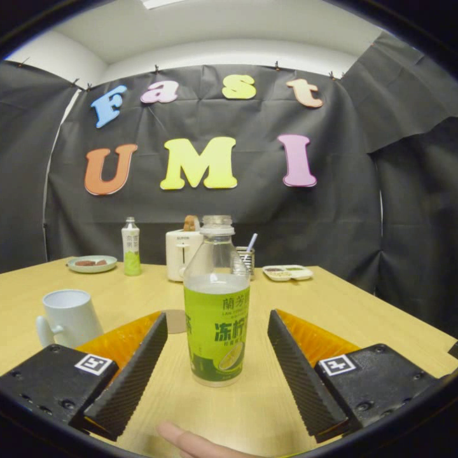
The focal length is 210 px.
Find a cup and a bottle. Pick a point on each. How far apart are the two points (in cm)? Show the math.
Cup: at (70, 326), depth ~ 17.5 cm
Bottle: at (217, 274), depth ~ 15.9 cm
Offset in the image plane ~ 21.0 cm
Depth offset = 17.5 - 15.9 = 1.6 cm
Distance = sqrt(offset in the image plane**2 + depth offset**2) = sqrt(21.0**2 + 1.6**2) = 21.1 cm
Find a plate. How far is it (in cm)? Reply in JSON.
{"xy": [86, 269], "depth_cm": 59.2}
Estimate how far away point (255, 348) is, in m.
0.25
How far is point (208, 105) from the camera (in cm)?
84.7
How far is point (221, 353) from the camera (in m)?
0.16
